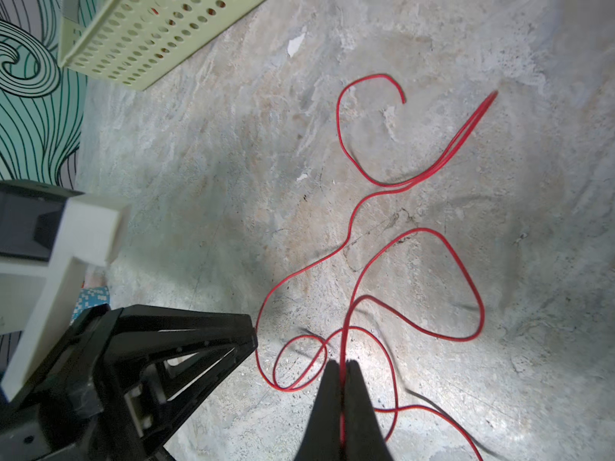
depth check: pixel (525, 142) vs pixel (250, 275), which is farther
[A] pixel (525, 142)
[B] pixel (250, 275)
-> [B] pixel (250, 275)
is pixel (499, 226) nearer to camera compared to pixel (150, 35)
[A] Yes
[B] No
-> [A] Yes
Kindly provide the distance between pixel (250, 275) and pixel (150, 35).
[A] 0.268 m
[B] 0.126 m
-> [A] 0.268 m
